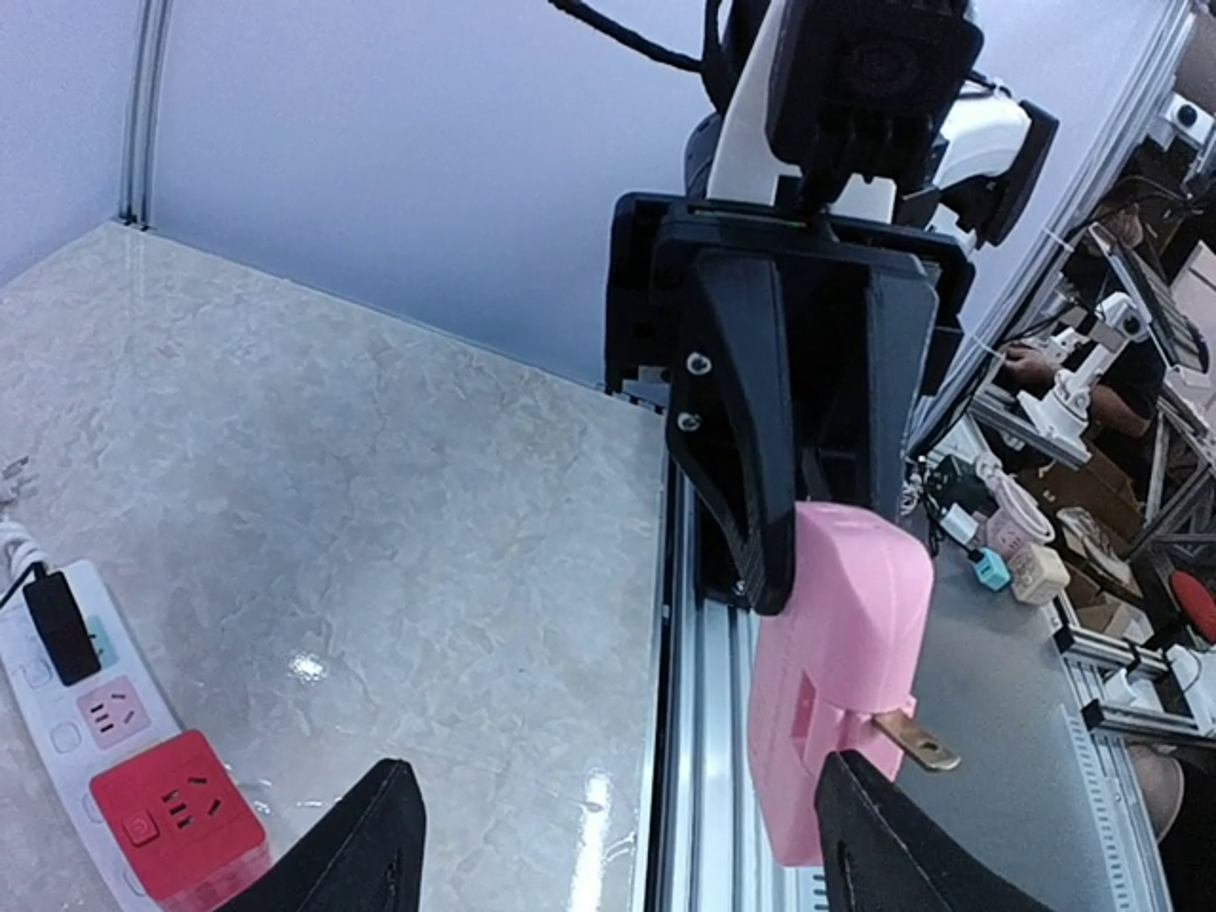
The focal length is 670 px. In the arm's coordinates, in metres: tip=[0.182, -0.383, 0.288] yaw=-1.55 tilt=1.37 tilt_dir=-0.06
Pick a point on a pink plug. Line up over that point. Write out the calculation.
Pink plug: at (838, 662)
Where the gripper would land: below the picture
Gap right in the picture ≈ 0.027 m
Gap up in the picture ≈ 0.012 m
Picture right, in the arm's axes = (cos(yaw), sin(yaw)) = (cos(-1.55), sin(-1.55)) = (0.021, -1.000)
Picture up, in the arm's axes = (-sin(yaw), cos(yaw)) = (1.000, 0.021)
Move = gap right × picture right + gap up × picture up = 0.027 × (0.021, -1.000) + 0.012 × (1.000, 0.021) = (0.013, -0.027) m
New position = tip + move = (0.182, -0.383) + (0.013, -0.027) = (0.195, -0.410) m
Distance to move = √(0.013² + (-0.027)²) = 0.030 m
Already lined up (within 0.02 m)? 0.030 ≥ 0.02, so no
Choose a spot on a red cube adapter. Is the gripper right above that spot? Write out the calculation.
Red cube adapter: at (175, 817)
Where the gripper would land: below the picture
Gap right in the picture ≈ -0.116 m
Gap up in the picture ≈ 0.027 m
Picture right, in the arm's axes = (cos(yaw), sin(yaw)) = (cos(-1.55), sin(-1.55)) = (0.021, -1.000)
Picture up, in the arm's axes = (-sin(yaw), cos(yaw)) = (1.000, 0.021)
Move = gap right × picture right + gap up × picture up = -0.116 × (0.021, -1.000) + 0.027 × (1.000, 0.021) = (0.025, 0.117) m
New position = tip + move = (0.182, -0.383) + (0.025, 0.117) = (0.207, -0.266) m
Distance to move = √(0.025² + 0.117²) = 0.120 m
Lined up (within 0.02 m)? 0.120 ≥ 0.02, so no
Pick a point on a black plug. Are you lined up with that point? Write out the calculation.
Black plug: at (59, 626)
Where the gripper would land: below the picture
Gap right in the picture ≈ -0.209 m
Gap up in the picture ≈ 0.097 m
Picture right, in the arm's axes = (cos(yaw), sin(yaw)) = (cos(-1.55), sin(-1.55)) = (0.021, -1.000)
Picture up, in the arm's axes = (-sin(yaw), cos(yaw)) = (1.000, 0.021)
Move = gap right × picture right + gap up × picture up = -0.209 × (0.021, -1.000) + 0.097 × (1.000, 0.021) = (0.093, 0.211) m
New position = tip + move = (0.182, -0.383) + (0.093, 0.211) = (0.275, -0.172) m
Distance to move = √(0.093² + 0.211²) = 0.231 m
Lined up (within 0.02 m)? 0.231 ≥ 0.02, so no
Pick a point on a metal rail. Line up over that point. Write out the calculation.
Metal rail: at (707, 760)
Where the gripper would land: below the picture
Gap right in the picture ≈ 0.170 m
Gap up in the picture ≈ 0.156 m
Picture right, in the arm's axes = (cos(yaw), sin(yaw)) = (cos(-1.55), sin(-1.55)) = (0.021, -1.000)
Picture up, in the arm's axes = (-sin(yaw), cos(yaw)) = (1.000, 0.021)
Move = gap right × picture right + gap up × picture up = 0.170 × (0.021, -1.000) + 0.156 × (1.000, 0.021) = (0.160, -0.167) m
New position = tip + move = (0.182, -0.383) + (0.160, -0.167) = (0.342, -0.550) m
Distance to move = √(0.160² + (-0.167)²) = 0.231 m
Already lined up (within 0.02 m)? 0.231 ≥ 0.02, so no
